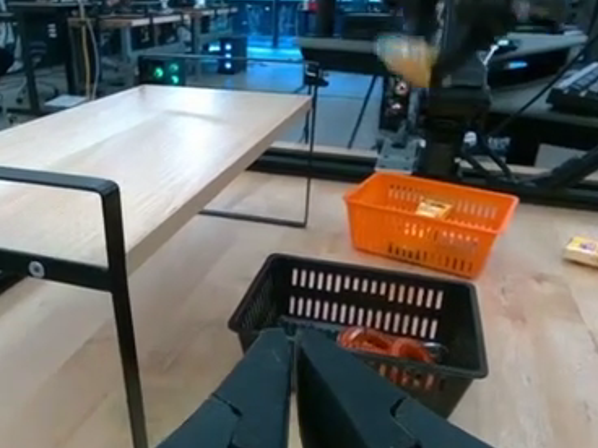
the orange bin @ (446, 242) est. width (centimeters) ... 14.2
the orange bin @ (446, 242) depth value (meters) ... 0.509
